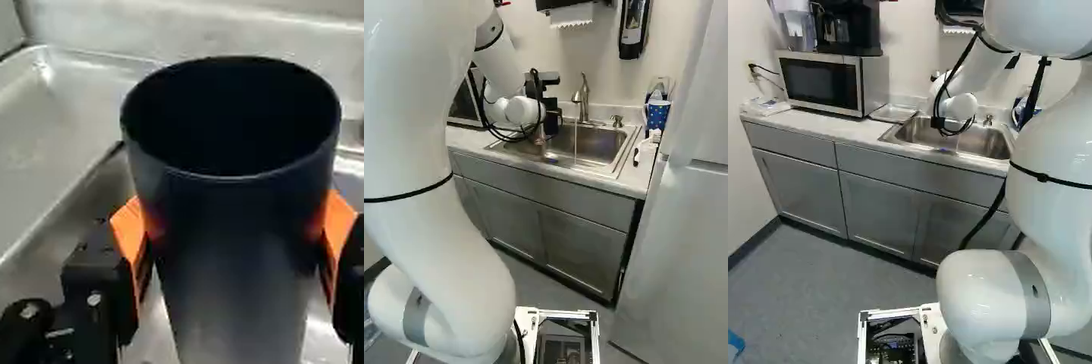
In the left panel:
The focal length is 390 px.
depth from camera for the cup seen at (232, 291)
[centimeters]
14.6

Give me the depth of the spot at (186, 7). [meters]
0.451

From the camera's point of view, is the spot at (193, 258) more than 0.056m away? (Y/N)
Y

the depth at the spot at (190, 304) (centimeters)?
15.9

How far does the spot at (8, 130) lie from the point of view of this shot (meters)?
0.442

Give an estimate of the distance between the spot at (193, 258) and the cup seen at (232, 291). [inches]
0.8

